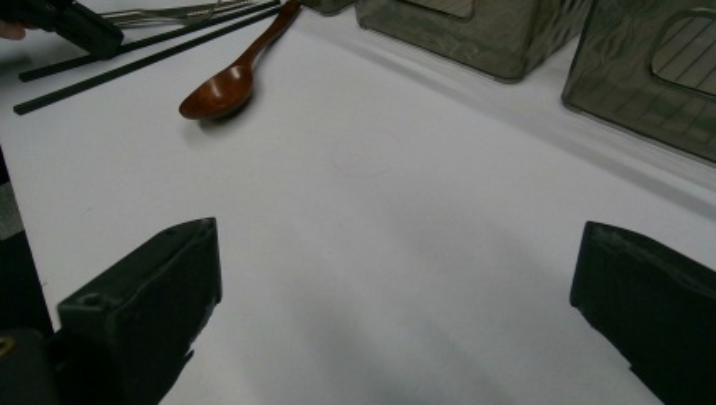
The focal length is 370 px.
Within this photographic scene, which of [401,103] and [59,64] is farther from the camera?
[59,64]

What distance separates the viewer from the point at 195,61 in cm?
30.5

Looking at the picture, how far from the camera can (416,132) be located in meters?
0.21

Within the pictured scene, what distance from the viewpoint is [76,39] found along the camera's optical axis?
1.033 feet

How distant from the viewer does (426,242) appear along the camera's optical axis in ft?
0.54

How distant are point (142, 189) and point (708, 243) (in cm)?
27.7

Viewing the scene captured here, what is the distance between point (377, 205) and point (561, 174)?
0.295 feet

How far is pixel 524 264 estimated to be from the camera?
15.1 centimetres

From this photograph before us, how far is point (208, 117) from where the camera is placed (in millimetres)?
239

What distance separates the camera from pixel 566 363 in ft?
0.41

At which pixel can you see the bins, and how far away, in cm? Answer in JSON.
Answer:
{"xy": [473, 34], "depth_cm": 22.6}

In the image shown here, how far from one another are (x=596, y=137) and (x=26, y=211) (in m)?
0.33

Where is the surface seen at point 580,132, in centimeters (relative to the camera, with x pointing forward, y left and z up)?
(19.1, -11.6, 3.7)

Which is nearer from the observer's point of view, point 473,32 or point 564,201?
point 564,201

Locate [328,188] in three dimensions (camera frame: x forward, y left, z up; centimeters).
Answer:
(19.5, 1.5, 0.8)

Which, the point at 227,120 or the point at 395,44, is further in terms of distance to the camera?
the point at 395,44

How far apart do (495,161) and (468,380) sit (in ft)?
0.35

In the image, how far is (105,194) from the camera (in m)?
0.22
